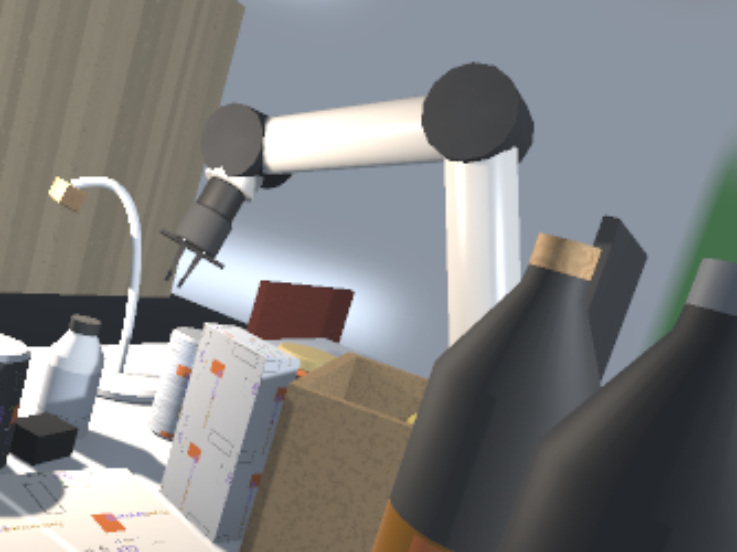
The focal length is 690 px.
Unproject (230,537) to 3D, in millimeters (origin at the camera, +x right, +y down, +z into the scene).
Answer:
(-118, 226, 576)

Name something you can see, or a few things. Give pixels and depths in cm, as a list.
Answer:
- bottle (460, 511): 33.1 cm
- block (43, 438): 59.3 cm

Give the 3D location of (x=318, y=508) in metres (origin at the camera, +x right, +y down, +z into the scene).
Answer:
(-0.035, 0.166, 0.485)

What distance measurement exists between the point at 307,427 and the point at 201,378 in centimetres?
16.0

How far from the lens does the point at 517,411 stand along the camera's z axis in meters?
0.325

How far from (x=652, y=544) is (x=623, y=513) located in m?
0.011

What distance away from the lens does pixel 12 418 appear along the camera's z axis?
553 mm

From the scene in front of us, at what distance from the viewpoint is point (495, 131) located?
796 millimetres

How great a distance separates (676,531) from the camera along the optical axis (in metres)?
0.211

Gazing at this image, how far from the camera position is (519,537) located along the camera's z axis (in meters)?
0.246

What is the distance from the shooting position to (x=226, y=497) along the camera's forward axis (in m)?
0.561

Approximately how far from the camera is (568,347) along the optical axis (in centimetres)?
34.0

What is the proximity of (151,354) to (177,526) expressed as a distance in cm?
61.1

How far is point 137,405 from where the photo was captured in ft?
2.742
